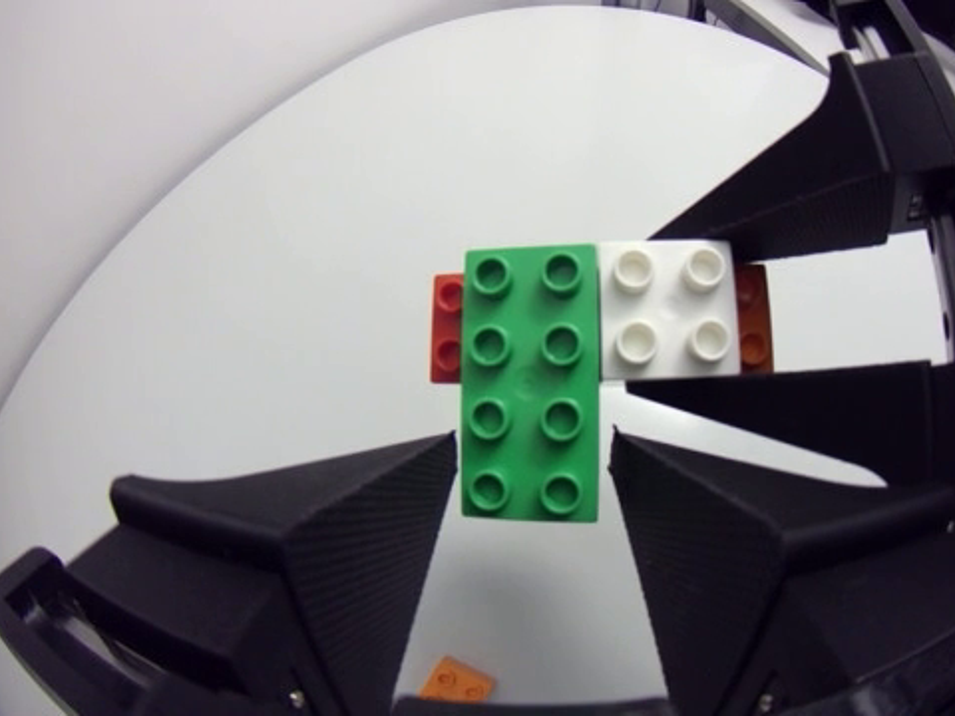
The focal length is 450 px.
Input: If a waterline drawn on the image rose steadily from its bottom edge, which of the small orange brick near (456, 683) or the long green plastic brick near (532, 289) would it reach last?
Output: the long green plastic brick
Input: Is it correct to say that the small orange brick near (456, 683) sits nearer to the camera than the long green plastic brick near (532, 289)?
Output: no
